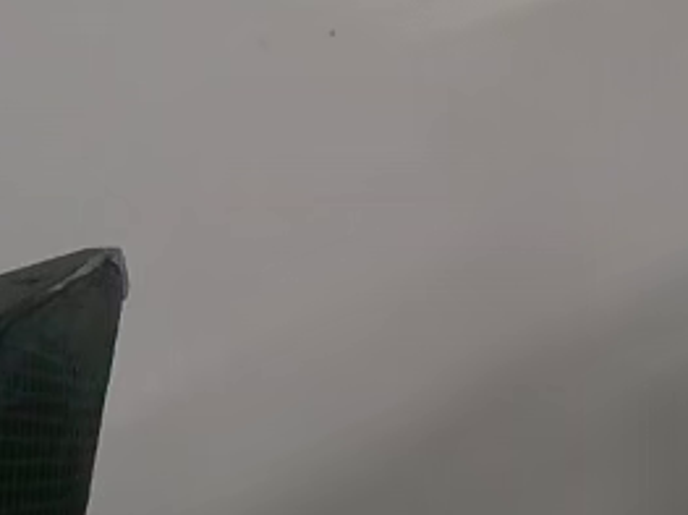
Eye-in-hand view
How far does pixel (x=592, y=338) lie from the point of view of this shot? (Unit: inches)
5.8 inches.

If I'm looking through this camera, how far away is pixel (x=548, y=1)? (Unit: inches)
7.2 inches.

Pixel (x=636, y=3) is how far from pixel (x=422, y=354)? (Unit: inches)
3.0 inches.

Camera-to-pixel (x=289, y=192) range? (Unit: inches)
6.8 inches.

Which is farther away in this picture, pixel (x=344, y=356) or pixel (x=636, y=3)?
Pixel (x=636, y=3).

